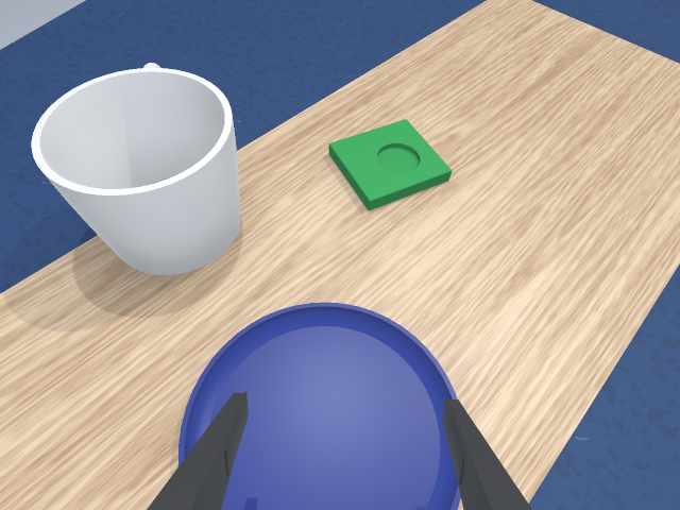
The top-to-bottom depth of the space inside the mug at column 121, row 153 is 7.3 cm.
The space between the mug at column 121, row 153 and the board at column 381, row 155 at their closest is 7.3 cm.
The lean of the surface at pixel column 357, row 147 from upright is 90 degrees.
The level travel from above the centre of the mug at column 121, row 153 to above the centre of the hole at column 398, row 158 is 15.3 cm.
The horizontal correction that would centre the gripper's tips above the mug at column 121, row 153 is 16.9 cm.
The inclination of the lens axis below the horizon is 56 degrees.
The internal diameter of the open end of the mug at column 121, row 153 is 8.6 cm.
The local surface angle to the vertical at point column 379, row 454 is 90 degrees.
